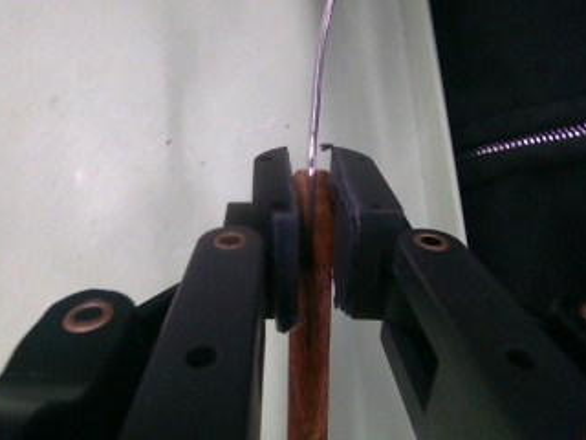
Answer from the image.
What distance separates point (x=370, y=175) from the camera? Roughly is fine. 0.10 m
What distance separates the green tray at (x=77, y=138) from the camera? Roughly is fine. 0.17 m
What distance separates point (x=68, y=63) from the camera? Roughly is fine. 0.18 m
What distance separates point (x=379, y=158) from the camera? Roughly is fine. 0.19 m
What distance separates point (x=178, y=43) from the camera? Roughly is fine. 0.19 m
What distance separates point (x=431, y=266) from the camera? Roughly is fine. 0.07 m
